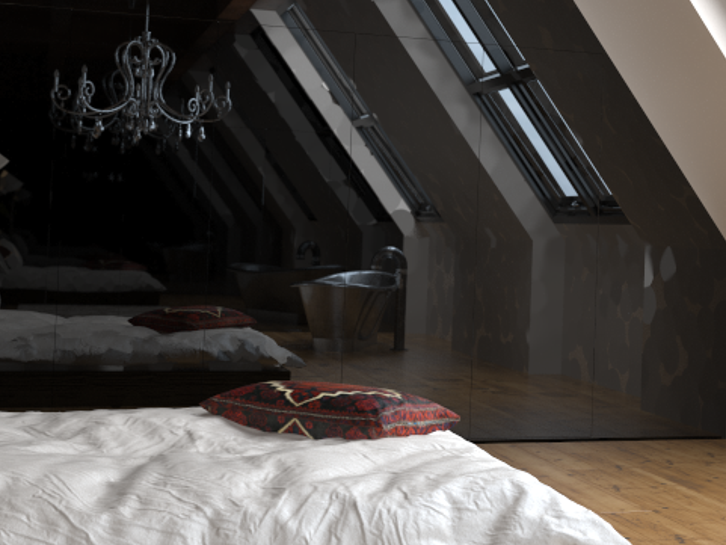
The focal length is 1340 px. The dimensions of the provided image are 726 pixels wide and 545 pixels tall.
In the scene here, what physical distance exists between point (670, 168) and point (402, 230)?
1.50 m

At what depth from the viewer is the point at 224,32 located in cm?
639

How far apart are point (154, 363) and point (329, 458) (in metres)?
2.74

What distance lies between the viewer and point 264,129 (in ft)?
21.2

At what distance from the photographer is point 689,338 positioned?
7005mm

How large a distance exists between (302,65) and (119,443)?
2830 millimetres

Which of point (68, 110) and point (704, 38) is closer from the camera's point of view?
point (704, 38)

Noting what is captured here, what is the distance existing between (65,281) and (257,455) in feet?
8.95

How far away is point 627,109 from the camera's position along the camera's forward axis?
6878 mm

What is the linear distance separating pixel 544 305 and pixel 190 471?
357 cm

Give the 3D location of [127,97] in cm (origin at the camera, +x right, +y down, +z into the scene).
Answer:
(-108, -81, 631)

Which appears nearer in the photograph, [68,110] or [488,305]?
[68,110]

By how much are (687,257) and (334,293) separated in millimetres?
1908

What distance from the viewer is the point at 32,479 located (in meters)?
3.37

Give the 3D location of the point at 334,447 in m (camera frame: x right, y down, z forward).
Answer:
(-0.08, 0.50, 3.95)

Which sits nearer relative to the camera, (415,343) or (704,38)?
(704,38)

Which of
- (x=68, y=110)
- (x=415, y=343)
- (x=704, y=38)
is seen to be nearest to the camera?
(x=704, y=38)

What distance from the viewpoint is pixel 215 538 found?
3.26 metres

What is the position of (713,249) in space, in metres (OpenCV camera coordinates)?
(1.87, -0.12, 7.02)

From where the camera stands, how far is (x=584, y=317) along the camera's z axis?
22.5 ft

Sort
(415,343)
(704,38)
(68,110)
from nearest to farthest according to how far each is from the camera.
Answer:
(704,38) < (68,110) < (415,343)

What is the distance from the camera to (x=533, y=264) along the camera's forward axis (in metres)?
6.79

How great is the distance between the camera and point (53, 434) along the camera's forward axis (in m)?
4.24
